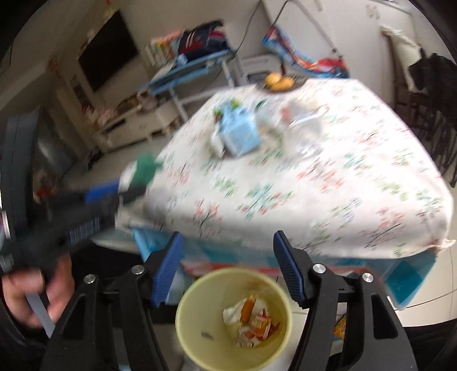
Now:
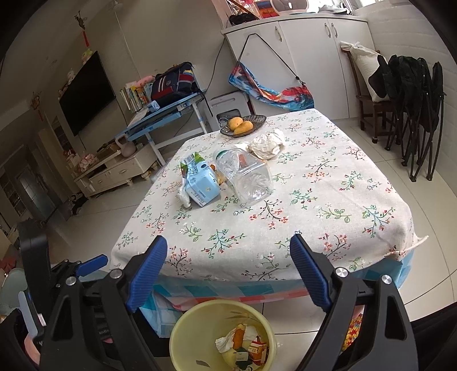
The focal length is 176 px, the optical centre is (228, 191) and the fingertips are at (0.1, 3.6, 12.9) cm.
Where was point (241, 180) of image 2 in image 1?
[289, 131]
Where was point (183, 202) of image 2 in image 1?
[214, 150]
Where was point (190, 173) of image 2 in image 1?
[225, 119]
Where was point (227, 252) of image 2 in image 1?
[271, 213]
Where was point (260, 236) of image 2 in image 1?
[311, 199]
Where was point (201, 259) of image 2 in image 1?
[235, 219]
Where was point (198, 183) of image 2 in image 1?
[236, 130]
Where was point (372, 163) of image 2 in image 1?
[420, 146]
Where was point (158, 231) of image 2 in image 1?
[181, 182]
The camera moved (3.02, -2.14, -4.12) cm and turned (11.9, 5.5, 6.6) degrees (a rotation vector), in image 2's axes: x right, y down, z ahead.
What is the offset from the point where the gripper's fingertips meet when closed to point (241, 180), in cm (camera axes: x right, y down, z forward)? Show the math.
Same point in image 1: (289, 131)
Lens distortion: too large to triangulate
Depth by eye ~ 23.6 cm
Right of the camera = (x - centre x) * depth / focal length = (241 - 228) * 23.6 / 176 = 1.7 cm
Down from the camera = (y - centre y) * depth / focal length = (180 - 191) * 23.6 / 176 = -1.5 cm
Offset = (right, down, depth) - fingertips = (1.7, -1.5, 23.6) - (0.1, 3.6, 12.9) = (1.6, -5.1, 10.7) cm
Between the fingers? no
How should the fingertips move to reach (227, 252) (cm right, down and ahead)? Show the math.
Same point in image 1: (271, 213)
Lens distortion: small
With the camera's turn undone = (271, 213) rotated by (-11.9, -5.5, -6.6) degrees = (259, 246)
Disparity in x = 259 - 227 = 32 px
Pixels from centre = 259 - 228 = 31 px
Depth = (focal length * move right - pixels from centre * move ahead) / disparity = (176 * 3.02 - 31 * (-4.12)) / 32 = (531.52 - (-127.72)) / 32 = 659.24 / 32 = 20.6 cm
Right of the camera ~ -0.1 cm
Down from the camera ~ 7.4 cm
Offset = (right, down, depth) - fingertips = (-0.1, 7.4, 20.6) - (0.1, 3.6, 12.9) = (-0.2, 3.8, 7.7) cm
Between the fingers? no
